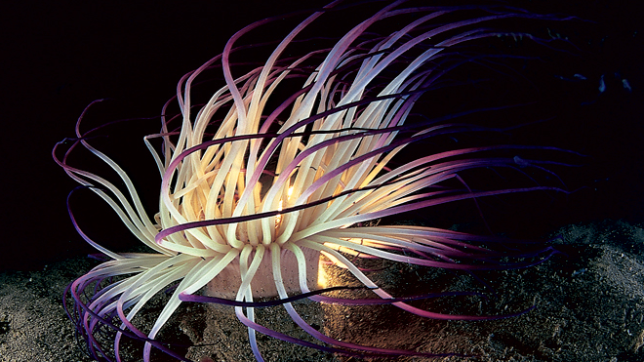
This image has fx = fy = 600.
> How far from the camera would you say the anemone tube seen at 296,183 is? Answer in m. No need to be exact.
0.28 meters
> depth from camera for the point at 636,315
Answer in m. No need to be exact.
0.26 meters
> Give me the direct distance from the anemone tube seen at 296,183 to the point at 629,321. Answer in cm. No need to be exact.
16 centimeters
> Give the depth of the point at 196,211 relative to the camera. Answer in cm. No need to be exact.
30 centimeters
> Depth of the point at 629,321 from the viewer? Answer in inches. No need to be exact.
10 inches
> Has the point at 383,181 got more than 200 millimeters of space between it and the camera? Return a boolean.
true
